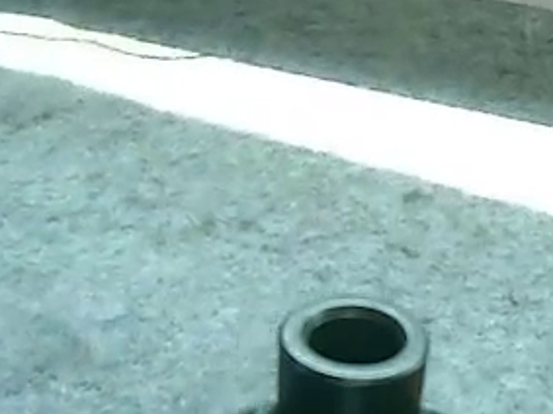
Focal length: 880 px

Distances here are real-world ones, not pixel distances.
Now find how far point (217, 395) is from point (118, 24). Going straight from point (118, 24) to point (217, 395) covers 25.2 cm.
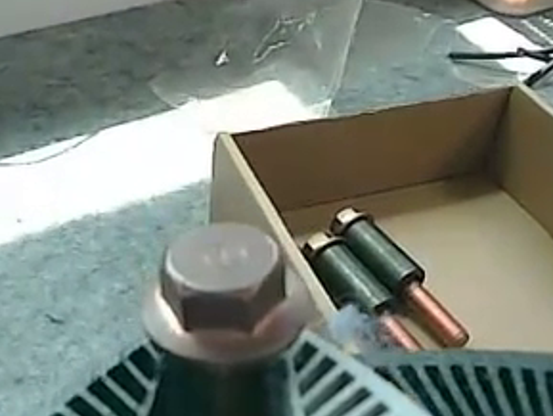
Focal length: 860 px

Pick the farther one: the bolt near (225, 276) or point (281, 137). Looking at the bolt near (225, 276) and point (281, 137), the one further back is point (281, 137).
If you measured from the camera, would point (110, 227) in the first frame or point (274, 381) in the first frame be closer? Of point (110, 227) in the first frame and point (274, 381) in the first frame, the one in front from the camera's view is point (274, 381) in the first frame.
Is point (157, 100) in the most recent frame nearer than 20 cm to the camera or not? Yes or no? No
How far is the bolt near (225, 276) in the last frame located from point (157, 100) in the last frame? The bolt near (225, 276) in the last frame and point (157, 100) in the last frame are 36.3 cm apart.
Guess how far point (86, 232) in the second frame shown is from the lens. The camera is separated from point (86, 232) in the second frame shown by 37.5 cm.
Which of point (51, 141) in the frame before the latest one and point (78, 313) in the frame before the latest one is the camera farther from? Of point (51, 141) in the frame before the latest one and point (78, 313) in the frame before the latest one, the one with the larger depth is point (51, 141) in the frame before the latest one.
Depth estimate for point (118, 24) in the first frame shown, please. The distance between the lens and point (118, 24) in the first frame shown is 46.1 cm.
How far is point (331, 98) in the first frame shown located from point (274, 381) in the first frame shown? Measured point to point, point (331, 98) in the first frame shown and point (274, 381) in the first frame shown are 16.5 cm apart.
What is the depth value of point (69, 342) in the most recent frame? The camera sees point (69, 342) in the most recent frame at a depth of 32.6 cm.
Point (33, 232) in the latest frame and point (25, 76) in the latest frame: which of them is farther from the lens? Between point (33, 232) in the latest frame and point (25, 76) in the latest frame, the one lying at greater depth is point (25, 76) in the latest frame.
